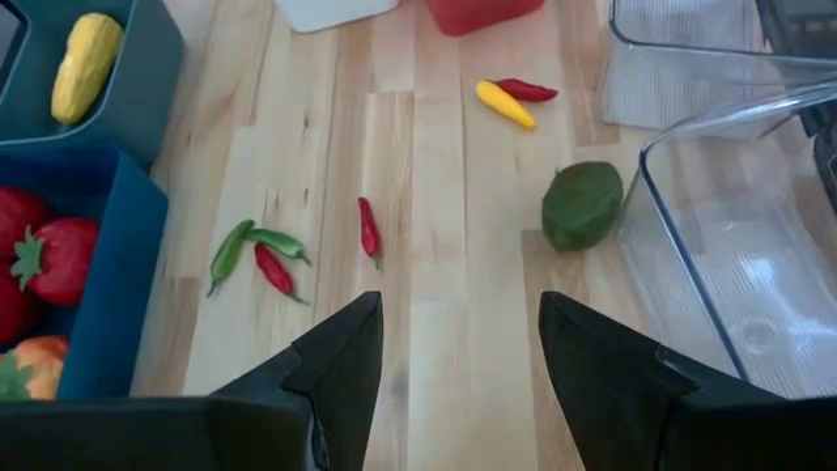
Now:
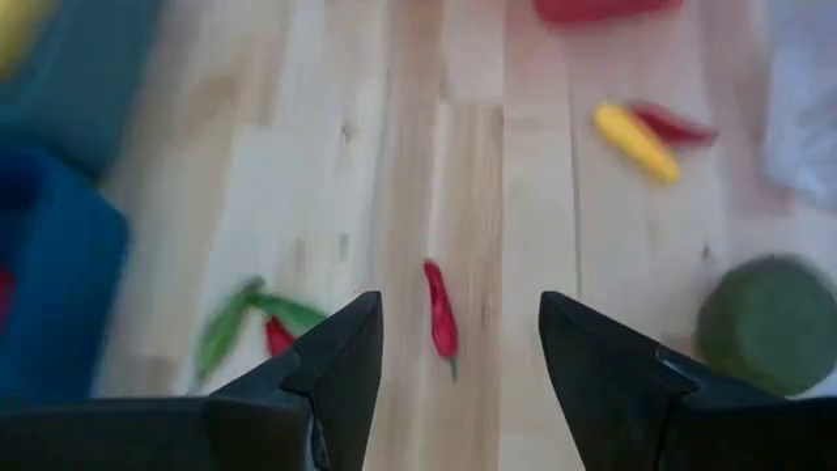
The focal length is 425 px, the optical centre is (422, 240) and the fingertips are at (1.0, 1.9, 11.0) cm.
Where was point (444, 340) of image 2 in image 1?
[371, 247]
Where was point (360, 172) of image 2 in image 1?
[316, 147]
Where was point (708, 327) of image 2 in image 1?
[545, 216]
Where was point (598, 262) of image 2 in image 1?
[479, 187]
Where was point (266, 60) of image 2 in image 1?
[252, 81]
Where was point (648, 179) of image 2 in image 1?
[514, 129]
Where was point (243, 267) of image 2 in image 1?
[241, 216]
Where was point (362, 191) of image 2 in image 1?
[318, 160]
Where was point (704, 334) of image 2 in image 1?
[546, 222]
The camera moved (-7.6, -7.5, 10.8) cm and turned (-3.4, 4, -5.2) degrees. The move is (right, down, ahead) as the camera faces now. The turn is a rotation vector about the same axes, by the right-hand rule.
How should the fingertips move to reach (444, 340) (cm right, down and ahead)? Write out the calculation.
Same point in image 1: (371, 247)
Lens distortion: small
Without the rotation = (371, 247) rotated by (3.4, -4, 5.2) degrees = (341, 216)
Disparity in y = 216 - 340 = -124 px
Pixels from centre = 216 - 240 = -24 px
Depth = (focal length × move down - pixels from centre × move ahead) / disparity = (425 × (-7.5) - (-24) × 10.8) / (-124) = (-3187.5 - (-259.2)) / (-124) = -2928.3 / (-124) = 23.6 cm
Right of the camera = (x - centre x) × depth / focal length = (444 - 422) × 23.6 / 425 = 1.2 cm
Down from the camera = (y - centre y) × depth / focal length = (340 - 240) × 23.6 / 425 = 5.6 cm
Offset = (right, down, depth) - fingertips = (1.2, 5.6, 23.6) - (1.0, 1.9, 11.0) = (0.2, 3.7, 12.6) cm
Between the fingers? no
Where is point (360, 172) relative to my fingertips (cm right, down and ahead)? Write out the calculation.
Same point in image 1: (316, 147)
Lens distortion: small
Without the rotation = (316, 147) rotated by (3.4, -4, 5.2) degrees = (292, 107)
Disparity in x = 292 - 360 = -68 px
Pixels from centre = 292 - 422 = -130 px
Depth = (focal length × move right - pixels from centre × move ahead) / disparity = (425 × (-7.6) - (-130) × 10.8) / (-68) = (-3230 - (-1404)) / (-68) = -1826 / (-68) = 26.9 cm
Right of the camera = (x - centre x) × depth / focal length = (360 - 422) × 26.9 / 425 = -3.9 cm
Down from the camera = (y - centre y) × depth / focal length = (172 - 240) × 26.9 / 425 = -4.3 cm
Offset = (right, down, depth) - fingertips = (-3.9, -4.3, 26.9) - (1.0, 1.9, 11.0) = (-4.9, -6.2, 15.9) cm
Between the fingers? no
